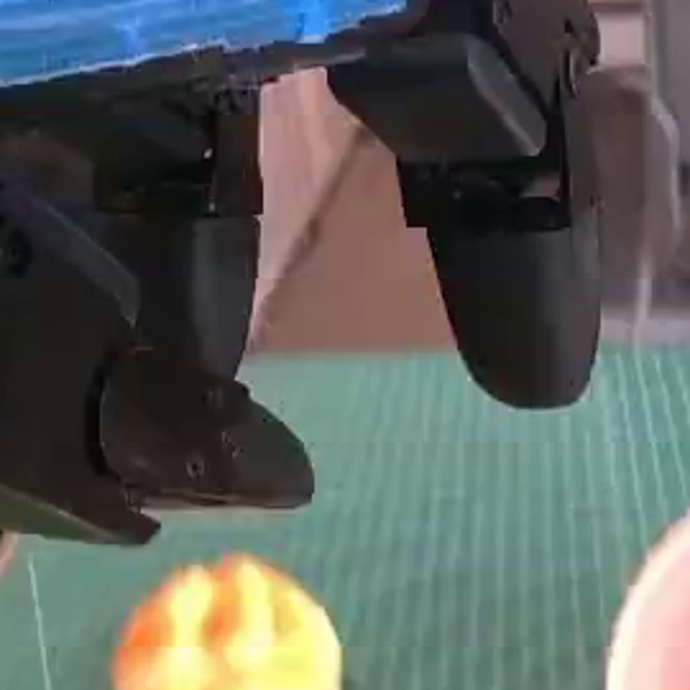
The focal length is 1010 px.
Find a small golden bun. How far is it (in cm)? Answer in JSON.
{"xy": [226, 675], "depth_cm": 31.1}
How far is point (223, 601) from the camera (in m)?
0.330
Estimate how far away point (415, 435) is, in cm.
47.8
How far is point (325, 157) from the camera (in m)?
2.391
